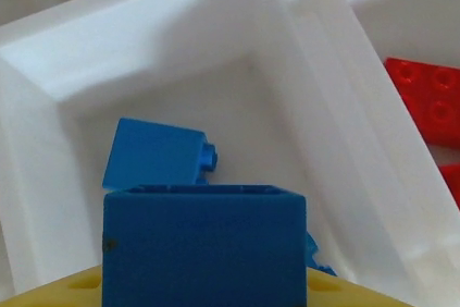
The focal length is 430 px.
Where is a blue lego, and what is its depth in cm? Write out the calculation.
Location: (203, 287)
Opposite edges: (102, 286), (305, 286)
Apparent size = 305 - 102 = 203 px
Physical size ≈ 2.9 cm
Depth = focal length × physical size / apparent size = 430 × 2.9 / 203 = 6.1 cm
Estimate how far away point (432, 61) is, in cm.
21.4
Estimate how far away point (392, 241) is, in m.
0.124
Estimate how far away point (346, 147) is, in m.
0.134
